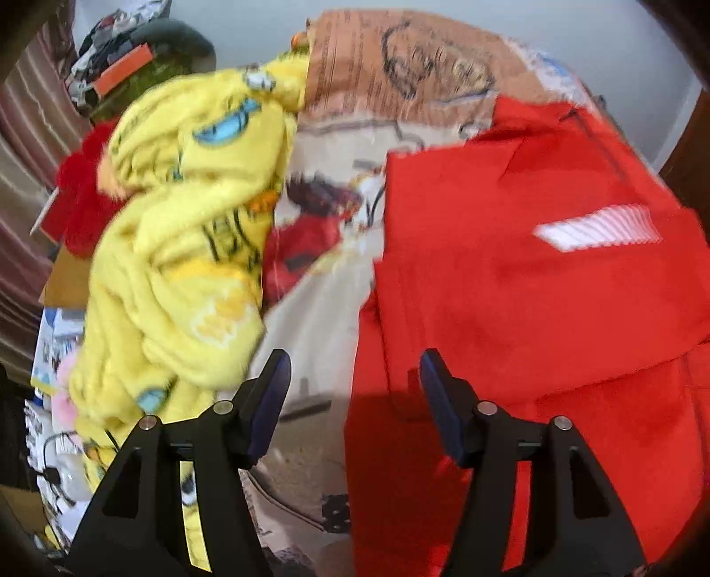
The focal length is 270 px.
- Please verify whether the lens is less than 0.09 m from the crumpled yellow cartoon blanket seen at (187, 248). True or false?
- false
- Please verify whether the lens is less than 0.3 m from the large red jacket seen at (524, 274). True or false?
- true
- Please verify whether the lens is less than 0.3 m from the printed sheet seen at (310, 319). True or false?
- true
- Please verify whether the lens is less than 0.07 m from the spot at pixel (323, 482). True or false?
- false
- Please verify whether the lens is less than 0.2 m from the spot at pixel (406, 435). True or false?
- true
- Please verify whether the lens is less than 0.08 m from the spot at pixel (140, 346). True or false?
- false
